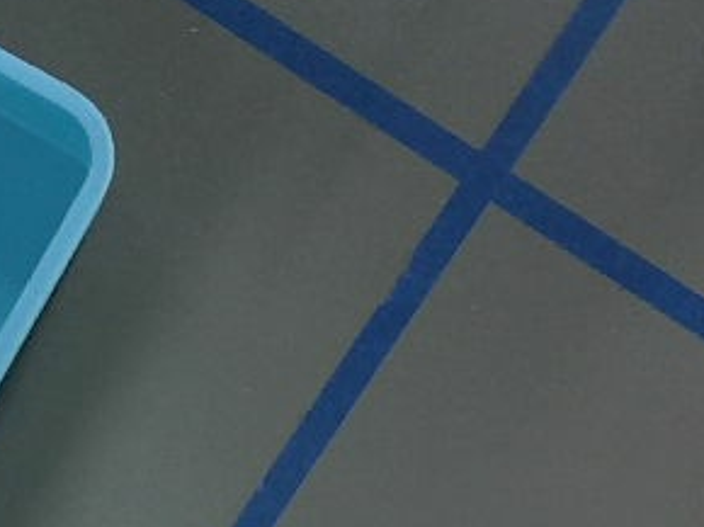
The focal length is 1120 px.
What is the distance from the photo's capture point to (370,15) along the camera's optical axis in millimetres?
327

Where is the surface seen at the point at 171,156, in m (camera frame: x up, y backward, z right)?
(0.031, -0.319, -0.052)

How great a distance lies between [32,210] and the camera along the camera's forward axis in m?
0.312

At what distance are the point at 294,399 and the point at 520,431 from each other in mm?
66

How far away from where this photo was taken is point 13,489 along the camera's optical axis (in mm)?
313

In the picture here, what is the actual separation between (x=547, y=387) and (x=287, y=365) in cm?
7.6

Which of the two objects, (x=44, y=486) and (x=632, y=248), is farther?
(x=632, y=248)

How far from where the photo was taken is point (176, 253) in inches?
12.58

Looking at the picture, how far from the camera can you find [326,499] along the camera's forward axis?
0.327 meters

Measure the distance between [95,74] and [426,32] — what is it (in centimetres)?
9.5

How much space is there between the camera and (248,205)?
32.2 centimetres

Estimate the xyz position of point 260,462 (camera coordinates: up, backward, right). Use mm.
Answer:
(-58, -324, -26)

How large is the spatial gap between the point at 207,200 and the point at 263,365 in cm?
5.0

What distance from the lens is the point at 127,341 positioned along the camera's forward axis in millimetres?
318

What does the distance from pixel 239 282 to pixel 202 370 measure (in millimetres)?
27

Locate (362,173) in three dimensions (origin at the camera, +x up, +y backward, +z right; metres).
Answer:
(0.026, -0.327, 0.003)

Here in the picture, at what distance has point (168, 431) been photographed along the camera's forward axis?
320 millimetres

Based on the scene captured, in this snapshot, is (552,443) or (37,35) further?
(552,443)

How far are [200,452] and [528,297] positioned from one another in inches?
4.14

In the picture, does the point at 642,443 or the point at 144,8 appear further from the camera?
the point at 642,443

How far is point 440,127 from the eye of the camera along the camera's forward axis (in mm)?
330
